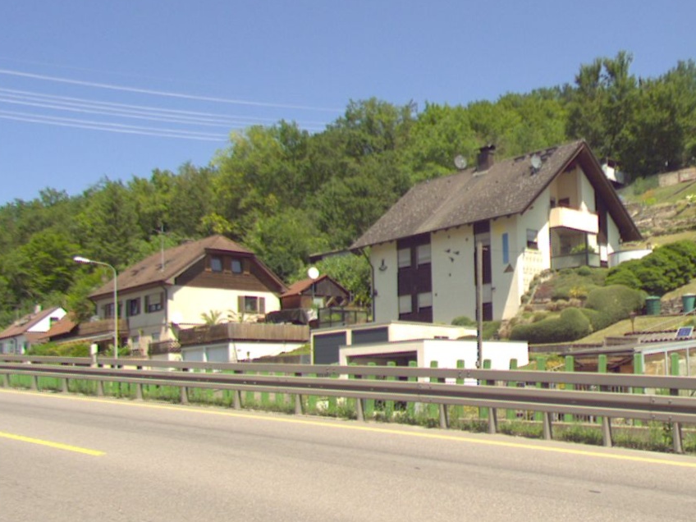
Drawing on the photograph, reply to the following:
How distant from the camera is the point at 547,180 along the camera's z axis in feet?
144

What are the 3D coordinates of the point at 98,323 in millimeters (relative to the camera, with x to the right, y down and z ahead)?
(-18132, 4619, 64256)

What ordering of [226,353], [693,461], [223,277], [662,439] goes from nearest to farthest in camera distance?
[693,461]
[662,439]
[226,353]
[223,277]

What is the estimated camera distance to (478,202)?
155ft

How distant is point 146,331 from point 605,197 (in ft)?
110

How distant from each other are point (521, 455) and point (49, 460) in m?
5.79

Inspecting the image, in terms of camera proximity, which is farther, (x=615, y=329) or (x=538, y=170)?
(x=538, y=170)

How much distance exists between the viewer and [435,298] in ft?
156

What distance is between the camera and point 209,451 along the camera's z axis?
1079 cm

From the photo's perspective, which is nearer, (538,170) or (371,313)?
(538,170)

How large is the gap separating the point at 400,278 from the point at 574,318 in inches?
591

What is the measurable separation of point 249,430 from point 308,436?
4.93 feet

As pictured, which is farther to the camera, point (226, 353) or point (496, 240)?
point (226, 353)

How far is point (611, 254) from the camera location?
159ft

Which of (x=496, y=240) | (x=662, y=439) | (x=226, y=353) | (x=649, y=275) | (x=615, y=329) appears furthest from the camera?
(x=226, y=353)

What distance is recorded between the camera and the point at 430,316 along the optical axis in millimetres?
47741

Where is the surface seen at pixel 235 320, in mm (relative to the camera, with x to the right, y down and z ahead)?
(-8085, 4307, 62160)

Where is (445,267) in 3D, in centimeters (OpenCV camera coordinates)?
(563, 38, 4707)

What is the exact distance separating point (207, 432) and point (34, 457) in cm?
263

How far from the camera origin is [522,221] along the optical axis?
43473mm

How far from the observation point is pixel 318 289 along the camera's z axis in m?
63.4

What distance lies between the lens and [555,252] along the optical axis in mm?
48114

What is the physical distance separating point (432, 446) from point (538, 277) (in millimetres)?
34385
